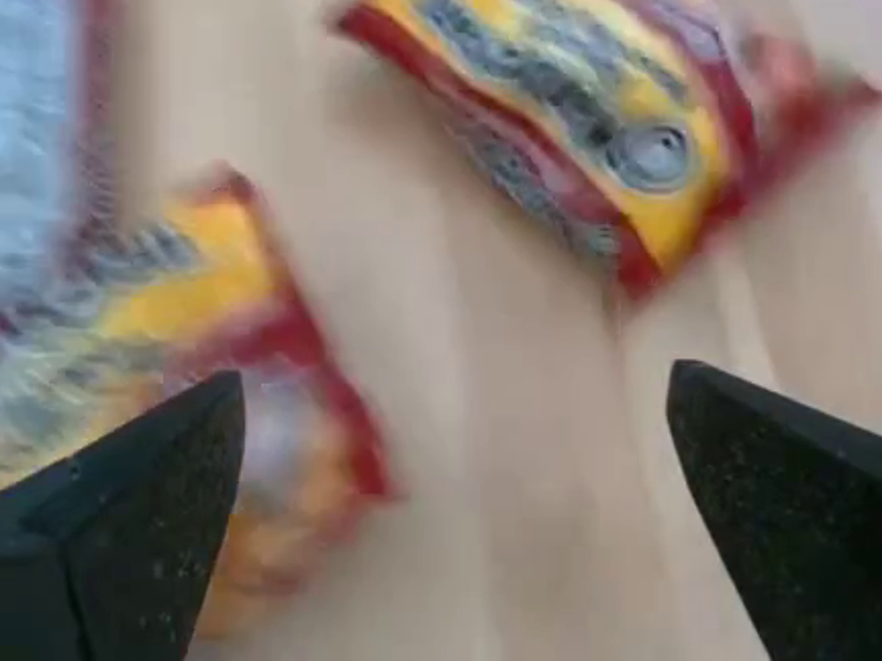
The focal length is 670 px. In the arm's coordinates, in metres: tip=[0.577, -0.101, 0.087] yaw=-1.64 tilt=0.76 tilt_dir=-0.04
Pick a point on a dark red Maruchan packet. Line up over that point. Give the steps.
Dark red Maruchan packet: at (633, 113)
Spot straight below the gripper: (434, 478)
Gap right in the image ≈ 0.055 m
Gap up in the image ≈ 0.090 m
Image right, in the arm's axes = (cos(yaw), sin(yaw)) = (cos(-1.64), sin(-1.64)) = (-0.069, -0.998)
Image up, in the arm's axes = (-sin(yaw), cos(yaw)) = (0.998, -0.069)
Move = gap right × image right + gap up × image up = 0.055 × (-0.069, -0.998) + 0.090 × (0.998, -0.069) = (0.086, -0.061) m
New position = tip + move = (0.577, -0.101) + (0.086, -0.061) = (0.663, -0.162) m
Distance to move = √(0.086² + (-0.061)²) = 0.105 m
Already lined up (within 0.02 m)? 0.105 ≥ 0.02, so no
